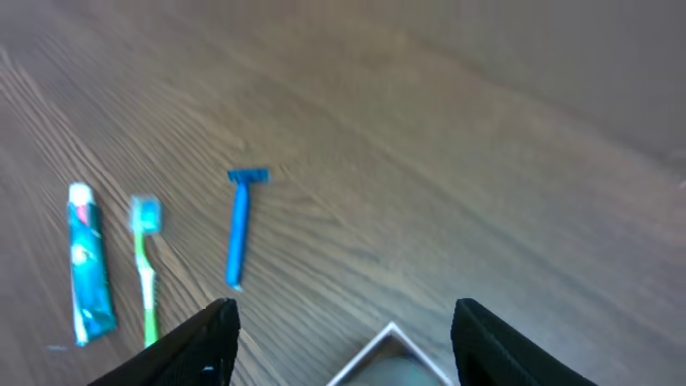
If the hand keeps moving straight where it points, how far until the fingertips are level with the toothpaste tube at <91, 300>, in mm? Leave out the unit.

148

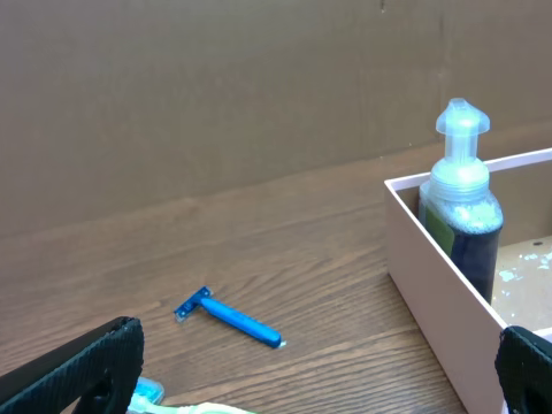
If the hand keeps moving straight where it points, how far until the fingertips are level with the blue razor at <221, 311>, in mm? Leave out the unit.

193

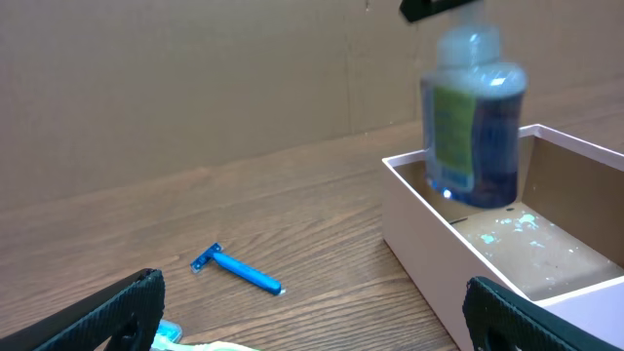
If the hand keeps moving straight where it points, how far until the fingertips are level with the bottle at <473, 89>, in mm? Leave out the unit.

149

